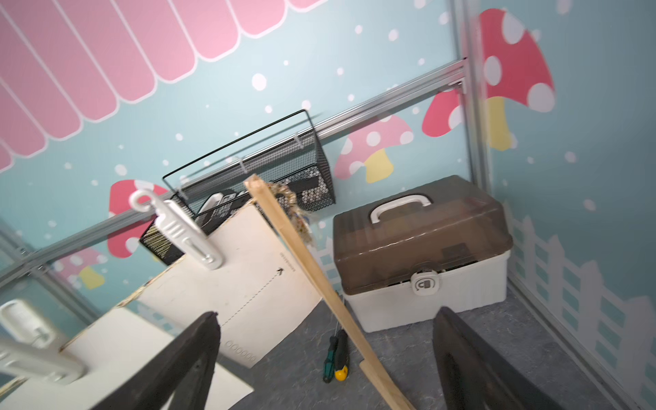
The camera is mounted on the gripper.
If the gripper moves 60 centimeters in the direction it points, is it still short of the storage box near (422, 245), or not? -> no
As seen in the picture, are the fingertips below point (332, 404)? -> no
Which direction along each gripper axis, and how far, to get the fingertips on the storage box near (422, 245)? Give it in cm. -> 18.3 centimeters to the right / 17.6 centimeters down / 28.6 centimeters forward
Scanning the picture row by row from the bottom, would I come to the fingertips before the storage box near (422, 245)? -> yes
